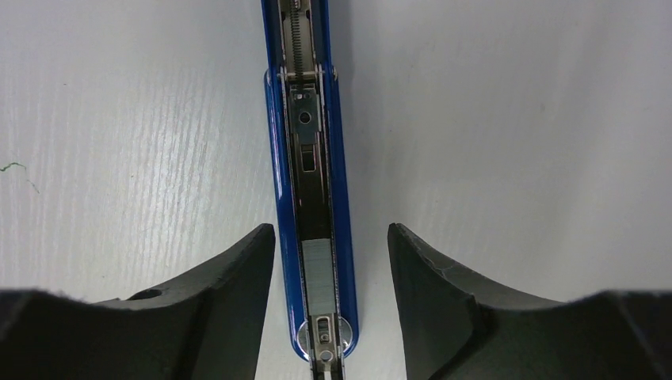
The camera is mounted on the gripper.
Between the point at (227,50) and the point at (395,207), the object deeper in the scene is the point at (395,207).
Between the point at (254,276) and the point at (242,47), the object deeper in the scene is the point at (242,47).
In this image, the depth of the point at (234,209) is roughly 16.6 centimeters.
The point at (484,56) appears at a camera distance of 15.8 centimeters.
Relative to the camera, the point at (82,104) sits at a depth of 14.9 centimeters.
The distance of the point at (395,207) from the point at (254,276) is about 8.6 centimeters.
